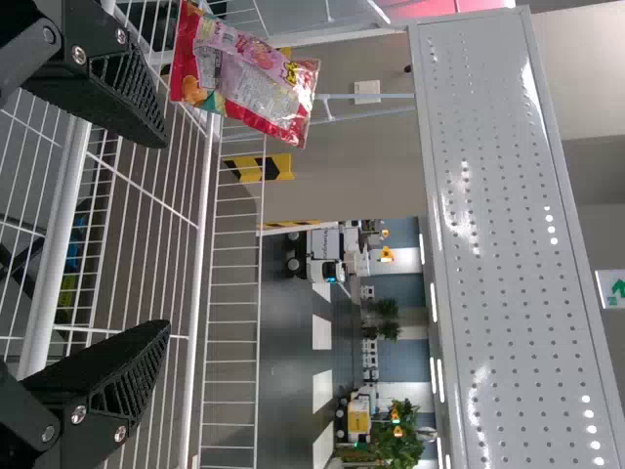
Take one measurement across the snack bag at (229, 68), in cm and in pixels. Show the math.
Actual size ~ 21.5 cm
Edges: (176, 49), (313, 100)
Size in the image = sqrt((313 - 176)**2 + (100 - 49)**2) = 146 px
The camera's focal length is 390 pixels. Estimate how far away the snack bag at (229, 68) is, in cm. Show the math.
Distance = focal length * actual size / size in the image = 390 * 21.5 / 146 = 57.4 cm
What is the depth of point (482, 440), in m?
0.450
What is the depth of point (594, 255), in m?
2.257
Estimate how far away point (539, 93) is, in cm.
57.0
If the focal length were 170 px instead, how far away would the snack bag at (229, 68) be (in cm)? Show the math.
Distance = focal length * actual size / size in the image = 170 * 21.5 / 146 = 25.0 cm
